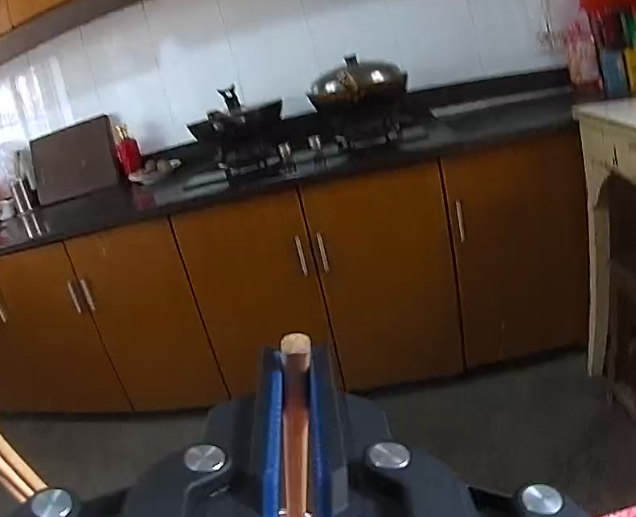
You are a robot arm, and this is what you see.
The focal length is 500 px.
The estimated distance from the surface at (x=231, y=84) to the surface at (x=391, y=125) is 0.64 meters.
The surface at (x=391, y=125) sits 1.44 meters from the camera.
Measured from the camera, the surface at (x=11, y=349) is 1.56 meters away.
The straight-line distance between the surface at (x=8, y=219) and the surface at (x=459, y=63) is 1.93 meters.
